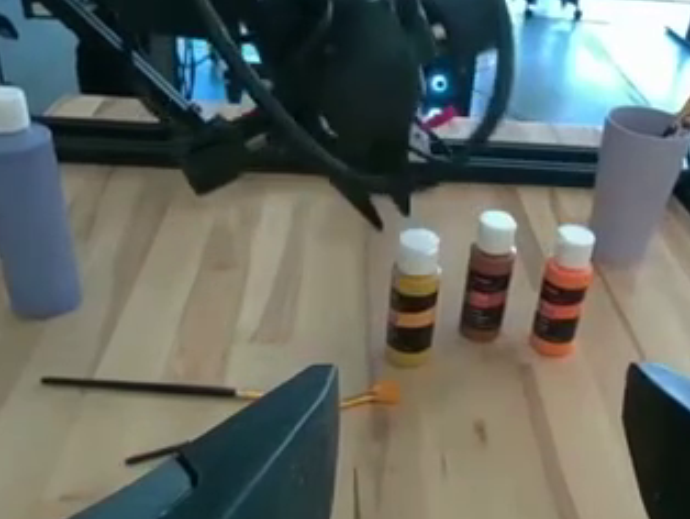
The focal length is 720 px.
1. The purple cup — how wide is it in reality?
Roughly 6.5 centimetres.
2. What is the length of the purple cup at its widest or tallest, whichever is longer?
Around 14.5 centimetres, longest side.
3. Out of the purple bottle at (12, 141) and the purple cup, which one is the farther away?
That would be the purple cup.
